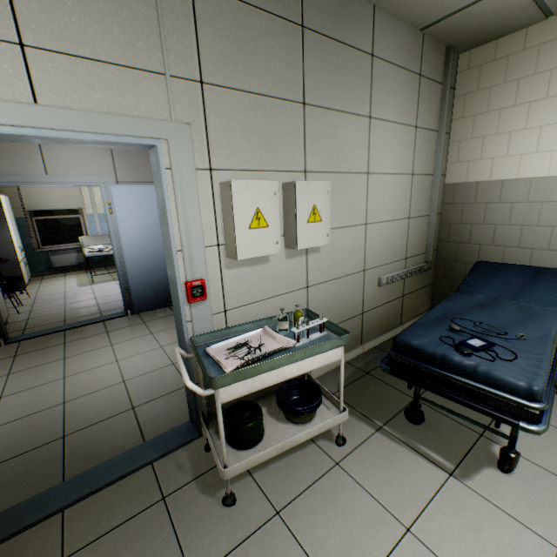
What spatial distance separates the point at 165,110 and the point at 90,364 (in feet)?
9.76

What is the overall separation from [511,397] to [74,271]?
32.1 ft

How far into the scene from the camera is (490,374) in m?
1.47

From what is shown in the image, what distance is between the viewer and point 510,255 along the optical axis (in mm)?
3240

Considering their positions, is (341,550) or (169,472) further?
(169,472)

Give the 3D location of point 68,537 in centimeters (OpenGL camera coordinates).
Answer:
(-115, -142, -153)

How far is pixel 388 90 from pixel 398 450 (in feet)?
10.2

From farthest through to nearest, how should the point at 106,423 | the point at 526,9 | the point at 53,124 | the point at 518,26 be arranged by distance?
1. the point at 518,26
2. the point at 526,9
3. the point at 106,423
4. the point at 53,124

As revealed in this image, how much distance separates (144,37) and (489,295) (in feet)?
10.3

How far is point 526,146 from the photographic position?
2.96 metres

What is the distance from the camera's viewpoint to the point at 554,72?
106 inches

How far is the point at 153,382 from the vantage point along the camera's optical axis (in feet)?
9.32

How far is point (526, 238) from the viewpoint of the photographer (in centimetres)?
310

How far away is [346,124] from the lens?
2.42 m

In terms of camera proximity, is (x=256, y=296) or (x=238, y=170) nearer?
(x=238, y=170)

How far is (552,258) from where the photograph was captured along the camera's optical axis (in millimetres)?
2959

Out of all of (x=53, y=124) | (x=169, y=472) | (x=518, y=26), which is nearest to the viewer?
(x=53, y=124)

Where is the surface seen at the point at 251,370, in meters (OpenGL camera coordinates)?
(-0.14, -0.48, -1.46)

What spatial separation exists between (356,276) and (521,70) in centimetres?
272

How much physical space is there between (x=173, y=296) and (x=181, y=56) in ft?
4.74

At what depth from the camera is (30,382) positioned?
2930 millimetres

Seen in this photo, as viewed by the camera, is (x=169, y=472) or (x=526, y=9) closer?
(x=169, y=472)

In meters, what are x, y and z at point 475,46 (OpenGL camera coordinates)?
(2.19, 2.58, -3.10)
